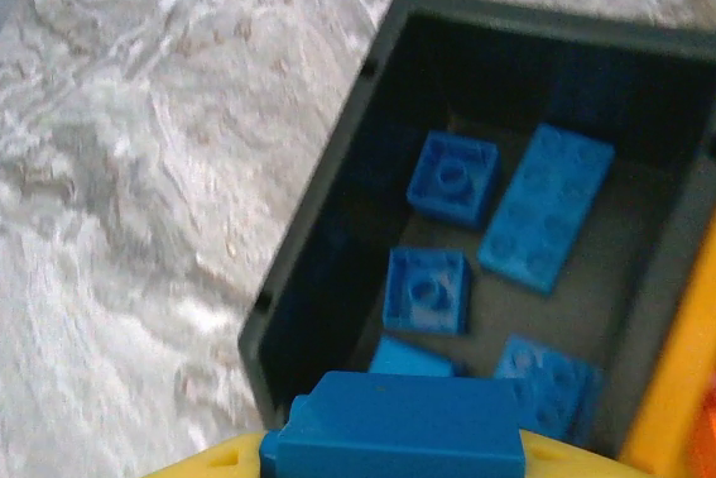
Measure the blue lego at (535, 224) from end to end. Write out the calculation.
Real size ≈ 6.5 cm
Opposite edges: (511, 278), (578, 134)
Size in pixels = √((578 − 511)² + (278 − 134)²) = 159 px
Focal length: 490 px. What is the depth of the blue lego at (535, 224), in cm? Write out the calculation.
Depth = focal length × real size / size in pixels = 490 × 6.5 / 159 = 20.0 cm
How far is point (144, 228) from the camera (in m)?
0.30
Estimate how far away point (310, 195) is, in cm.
17.1
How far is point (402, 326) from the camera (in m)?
0.23
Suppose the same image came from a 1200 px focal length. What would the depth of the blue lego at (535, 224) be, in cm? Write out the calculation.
Depth = focal length × real size / size in pixels = 1200 × 6.5 / 159 = 49.1 cm
